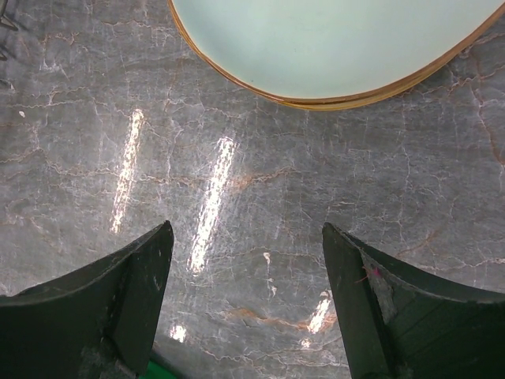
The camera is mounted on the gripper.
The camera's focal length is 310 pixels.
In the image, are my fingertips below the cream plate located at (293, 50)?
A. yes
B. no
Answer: A
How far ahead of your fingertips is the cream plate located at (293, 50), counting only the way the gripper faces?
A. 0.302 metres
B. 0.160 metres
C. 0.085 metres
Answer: C
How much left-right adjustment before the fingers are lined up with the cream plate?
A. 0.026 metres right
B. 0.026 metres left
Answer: A
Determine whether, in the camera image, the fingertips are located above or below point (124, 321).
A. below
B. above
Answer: B
